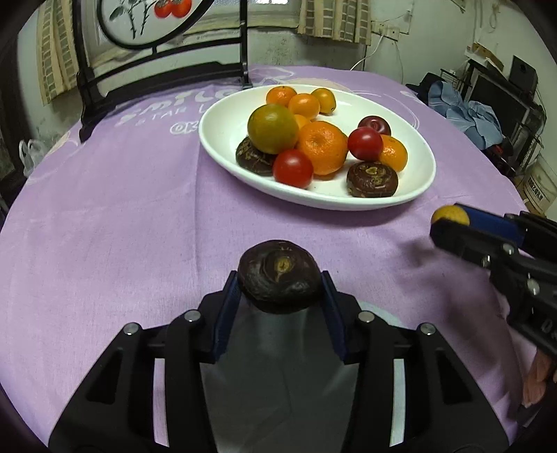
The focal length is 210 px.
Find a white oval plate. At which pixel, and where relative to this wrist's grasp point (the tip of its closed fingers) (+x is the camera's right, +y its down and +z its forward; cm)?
[223,139], offset (-5.6, -11.8, 7.2)

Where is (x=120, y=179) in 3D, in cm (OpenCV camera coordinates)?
(-16.6, -4.4, 17.8)

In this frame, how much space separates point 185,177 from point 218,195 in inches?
1.71

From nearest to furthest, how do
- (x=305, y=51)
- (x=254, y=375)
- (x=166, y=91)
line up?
1. (x=254, y=375)
2. (x=166, y=91)
3. (x=305, y=51)

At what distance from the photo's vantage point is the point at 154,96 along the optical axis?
1.093 feet

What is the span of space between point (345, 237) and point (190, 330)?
0.392 feet

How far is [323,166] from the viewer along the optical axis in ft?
0.533

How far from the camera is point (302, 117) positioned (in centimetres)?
18.6

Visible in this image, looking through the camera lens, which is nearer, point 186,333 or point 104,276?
point 186,333

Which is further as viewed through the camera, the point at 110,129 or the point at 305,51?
the point at 305,51

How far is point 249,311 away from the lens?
0.378ft

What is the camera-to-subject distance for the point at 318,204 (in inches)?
5.26

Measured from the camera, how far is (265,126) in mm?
136

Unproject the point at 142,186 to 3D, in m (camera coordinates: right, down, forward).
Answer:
(-0.128, -0.033, 0.172)

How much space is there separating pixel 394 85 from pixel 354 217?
49.9cm

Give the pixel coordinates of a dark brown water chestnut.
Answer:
(280,275)

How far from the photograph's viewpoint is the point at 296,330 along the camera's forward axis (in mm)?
109

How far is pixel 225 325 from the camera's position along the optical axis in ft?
0.263

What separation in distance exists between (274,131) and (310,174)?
0.132 feet

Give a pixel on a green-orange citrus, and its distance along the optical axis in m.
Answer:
(272, 129), 0.137 m
